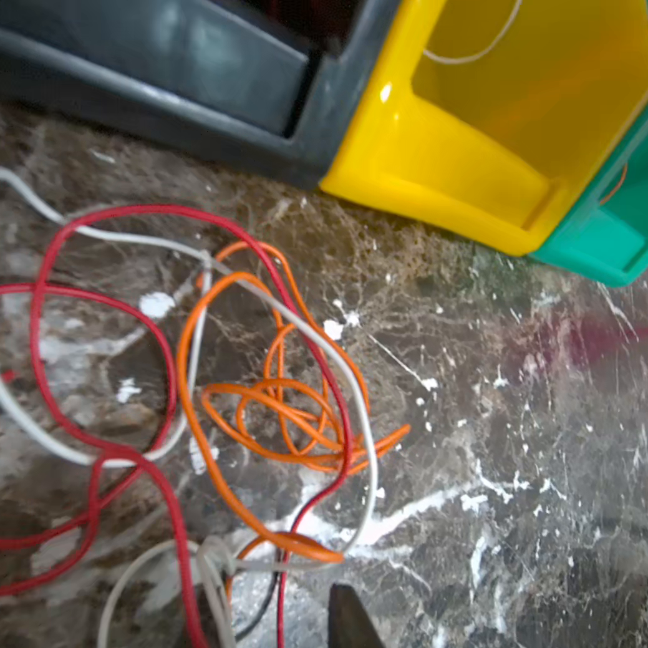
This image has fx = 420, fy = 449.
Operator: If the camera rolled a half turn around its lens axis, which side of the image would the marble near (557,481) be on, left or right?
Robot: left
Operator: If the image were cropped to keep only x >= width / 2, would the part of the yellow bin near (474,149) be cut out?
Robot: no
